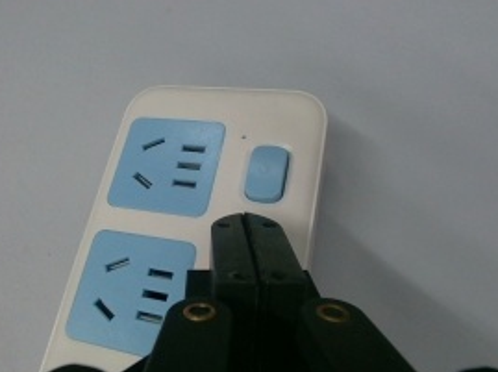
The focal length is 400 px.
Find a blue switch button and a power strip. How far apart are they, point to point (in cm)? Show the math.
Blue switch button: at (267, 171), depth ≈ 12.1 cm
Power strip: at (180, 224), depth ≈ 11.9 cm
Difference in the image plane ≈ 3.1 cm
Depth difference = 12.1 - 11.9 = 0.2 cm
Total distance = sqrt(difference in the image plane^2 + depth difference^2) = sqrt(3.1^2 + 0.2^2) = 3.1 cm
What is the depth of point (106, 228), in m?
0.124
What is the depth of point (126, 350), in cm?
10.8
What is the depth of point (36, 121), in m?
0.189
